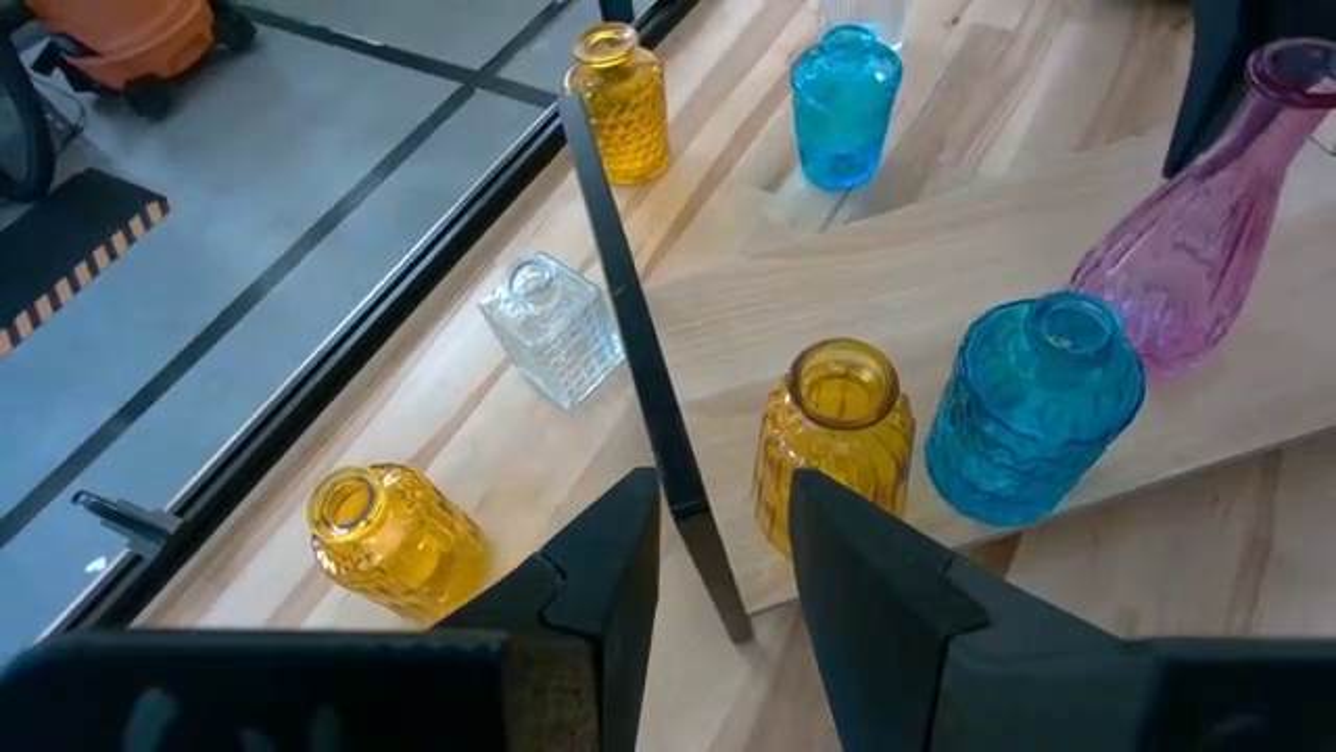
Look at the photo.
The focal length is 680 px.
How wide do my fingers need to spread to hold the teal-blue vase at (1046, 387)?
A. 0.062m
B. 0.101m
A
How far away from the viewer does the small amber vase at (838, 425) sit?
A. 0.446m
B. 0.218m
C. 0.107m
B
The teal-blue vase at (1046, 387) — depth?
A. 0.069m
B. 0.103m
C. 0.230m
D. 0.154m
C
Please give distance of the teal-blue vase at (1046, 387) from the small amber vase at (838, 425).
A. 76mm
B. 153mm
A
